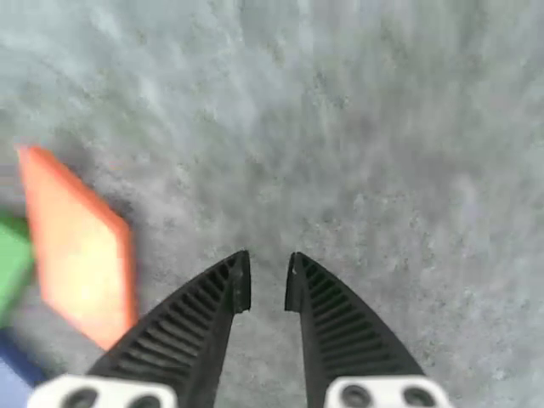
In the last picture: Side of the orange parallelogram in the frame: left.
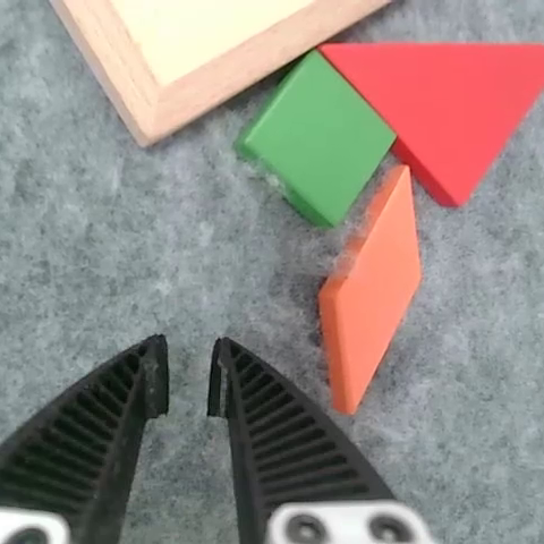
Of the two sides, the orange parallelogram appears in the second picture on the right.
